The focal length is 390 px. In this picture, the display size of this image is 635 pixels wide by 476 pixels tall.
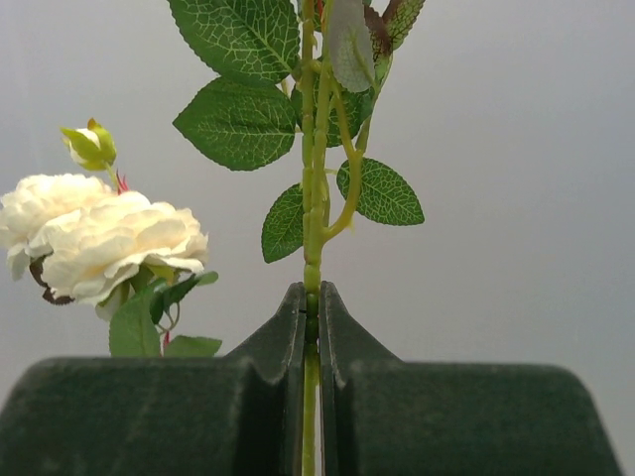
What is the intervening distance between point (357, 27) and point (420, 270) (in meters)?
0.393

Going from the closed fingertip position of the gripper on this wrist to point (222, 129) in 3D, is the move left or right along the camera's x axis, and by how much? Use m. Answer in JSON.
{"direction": "left", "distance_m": 0.031}

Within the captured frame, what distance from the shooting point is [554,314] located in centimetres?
45.4

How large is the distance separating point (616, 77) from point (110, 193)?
19.23 inches

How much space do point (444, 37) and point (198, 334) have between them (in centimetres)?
48.4

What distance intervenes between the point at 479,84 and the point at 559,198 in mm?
155

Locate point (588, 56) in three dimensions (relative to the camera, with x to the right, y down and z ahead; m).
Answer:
(0.283, -0.195, 0.403)

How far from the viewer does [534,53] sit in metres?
0.412

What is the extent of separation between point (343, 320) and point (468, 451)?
0.074 meters

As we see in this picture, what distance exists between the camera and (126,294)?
178 mm

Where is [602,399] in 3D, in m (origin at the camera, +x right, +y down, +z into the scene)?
(0.341, 0.188, 0.461)

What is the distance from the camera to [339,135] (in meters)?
0.133

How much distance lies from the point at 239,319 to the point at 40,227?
13.59 inches

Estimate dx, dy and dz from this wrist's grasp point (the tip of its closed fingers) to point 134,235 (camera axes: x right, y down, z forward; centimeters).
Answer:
(-8.3, -2.2, 2.9)

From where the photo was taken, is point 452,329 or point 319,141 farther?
point 452,329

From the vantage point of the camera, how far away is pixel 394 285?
1.586 feet

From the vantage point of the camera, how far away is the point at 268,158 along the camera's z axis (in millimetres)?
138

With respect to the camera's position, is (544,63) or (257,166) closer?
(257,166)

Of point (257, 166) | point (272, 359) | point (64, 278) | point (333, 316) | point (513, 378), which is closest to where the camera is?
point (513, 378)

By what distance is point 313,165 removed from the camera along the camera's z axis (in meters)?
0.128

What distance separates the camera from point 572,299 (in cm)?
44.7

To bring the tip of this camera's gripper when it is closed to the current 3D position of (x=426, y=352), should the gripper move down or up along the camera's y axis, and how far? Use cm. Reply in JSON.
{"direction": "down", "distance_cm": 12.0}

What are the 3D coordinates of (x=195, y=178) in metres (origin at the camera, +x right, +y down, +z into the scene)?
(-0.157, -0.083, 0.503)

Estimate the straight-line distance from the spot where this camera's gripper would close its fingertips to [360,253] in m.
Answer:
0.339

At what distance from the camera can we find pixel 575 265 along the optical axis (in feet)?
1.443

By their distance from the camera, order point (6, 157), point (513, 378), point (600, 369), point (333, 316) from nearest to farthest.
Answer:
1. point (513, 378)
2. point (333, 316)
3. point (600, 369)
4. point (6, 157)
